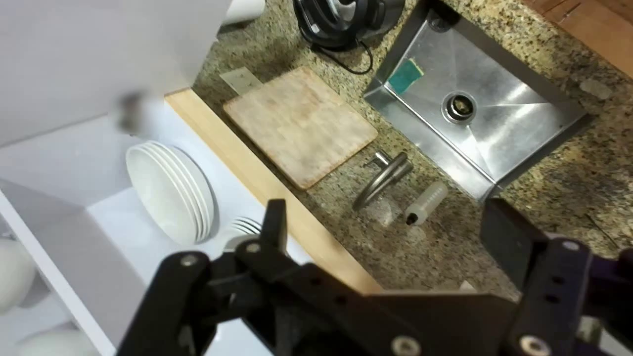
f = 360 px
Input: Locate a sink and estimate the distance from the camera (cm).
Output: column 495, row 133, 114 cm
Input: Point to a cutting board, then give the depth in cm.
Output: column 299, row 126, 114 cm
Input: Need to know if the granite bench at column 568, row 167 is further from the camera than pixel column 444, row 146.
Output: No
